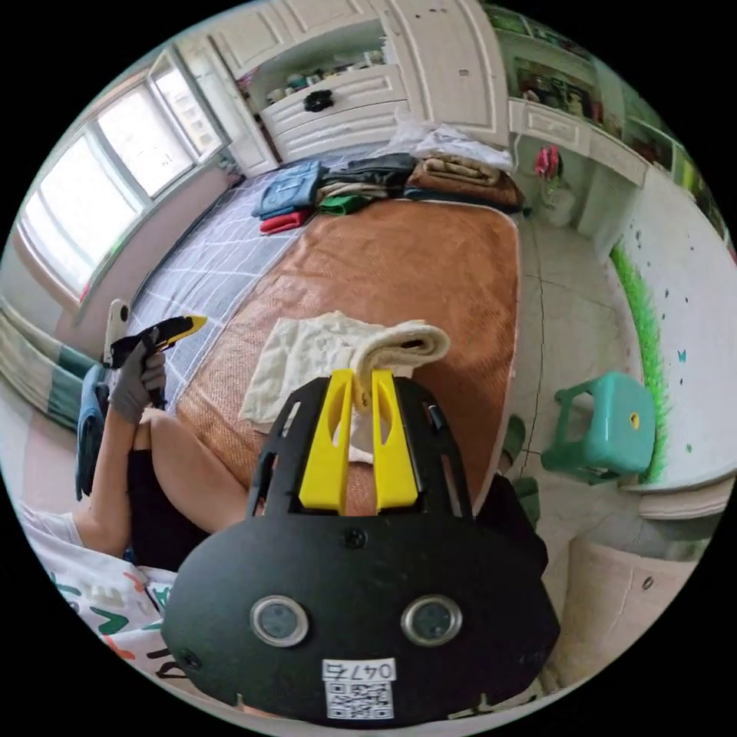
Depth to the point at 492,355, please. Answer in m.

The camera is 0.310 m from the point at 492,355.

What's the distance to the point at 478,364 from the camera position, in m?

It's about 0.309 m away.

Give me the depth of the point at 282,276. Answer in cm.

Roughly 51.4 cm from the viewpoint.

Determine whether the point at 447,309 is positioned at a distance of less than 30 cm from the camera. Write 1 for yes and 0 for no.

0

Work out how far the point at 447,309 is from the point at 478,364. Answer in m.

roughly 0.117 m

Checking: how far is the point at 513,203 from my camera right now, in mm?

The point at 513,203 sits about 410 mm away.

